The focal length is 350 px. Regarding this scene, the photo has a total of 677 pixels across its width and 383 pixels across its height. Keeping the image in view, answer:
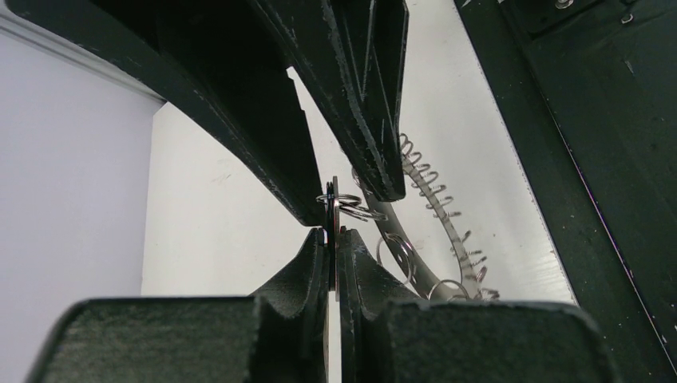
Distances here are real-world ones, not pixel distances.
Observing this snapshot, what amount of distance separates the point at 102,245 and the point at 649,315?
0.785m

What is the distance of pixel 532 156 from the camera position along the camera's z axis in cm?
30.9

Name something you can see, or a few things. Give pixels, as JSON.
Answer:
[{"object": "looped band", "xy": [436, 210]}]

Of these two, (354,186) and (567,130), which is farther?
(354,186)

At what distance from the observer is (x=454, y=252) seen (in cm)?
32.9

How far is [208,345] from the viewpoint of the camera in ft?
0.102

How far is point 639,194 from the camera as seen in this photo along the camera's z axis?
25.7 cm

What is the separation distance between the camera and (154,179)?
751mm

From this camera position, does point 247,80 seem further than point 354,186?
No

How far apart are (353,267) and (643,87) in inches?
12.23

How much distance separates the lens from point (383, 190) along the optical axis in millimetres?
125

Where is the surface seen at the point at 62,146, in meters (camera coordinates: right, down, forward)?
(-0.531, -0.092, 0.648)

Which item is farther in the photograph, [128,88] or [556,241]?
[128,88]

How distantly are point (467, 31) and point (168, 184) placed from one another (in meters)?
0.614

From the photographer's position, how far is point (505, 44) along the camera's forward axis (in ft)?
1.137

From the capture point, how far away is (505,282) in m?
0.297

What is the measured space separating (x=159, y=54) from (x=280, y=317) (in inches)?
3.71

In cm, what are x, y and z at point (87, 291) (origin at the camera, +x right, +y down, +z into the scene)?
(-45.3, 17.1, 60.6)
